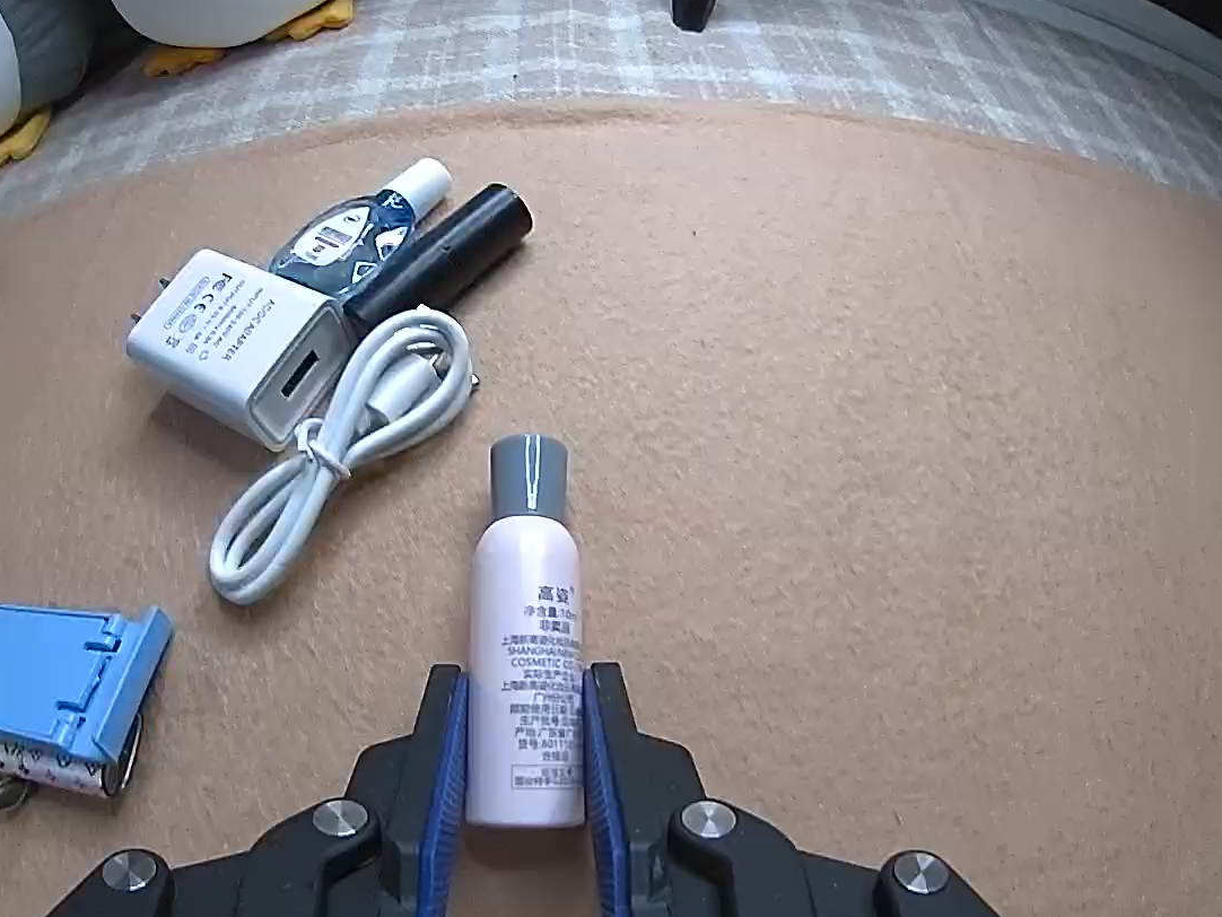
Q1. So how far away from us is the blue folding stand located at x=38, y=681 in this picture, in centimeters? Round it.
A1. 13 cm, roughly.

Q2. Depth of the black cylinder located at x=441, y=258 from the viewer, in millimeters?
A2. 158 mm, roughly.

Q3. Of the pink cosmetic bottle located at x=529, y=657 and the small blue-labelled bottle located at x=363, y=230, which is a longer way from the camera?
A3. That's the small blue-labelled bottle.

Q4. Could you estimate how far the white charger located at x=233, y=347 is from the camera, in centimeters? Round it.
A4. That's 14 cm.

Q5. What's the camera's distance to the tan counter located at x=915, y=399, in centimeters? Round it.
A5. Its depth is about 14 cm.

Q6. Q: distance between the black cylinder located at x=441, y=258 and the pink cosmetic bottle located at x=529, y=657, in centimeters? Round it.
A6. About 10 cm, straight-line.

